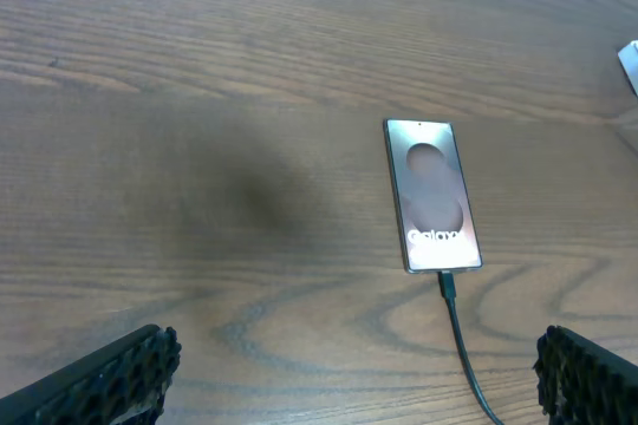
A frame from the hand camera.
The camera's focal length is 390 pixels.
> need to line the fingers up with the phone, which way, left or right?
right
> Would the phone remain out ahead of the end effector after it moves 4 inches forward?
yes
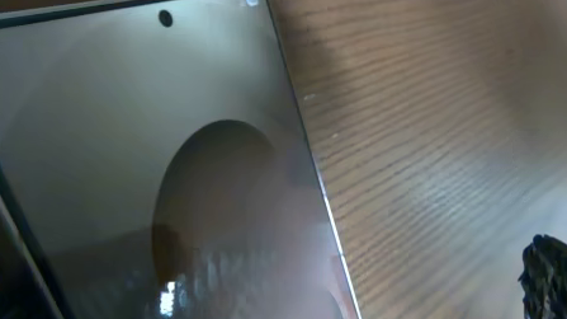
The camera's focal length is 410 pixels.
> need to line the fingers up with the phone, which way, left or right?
left
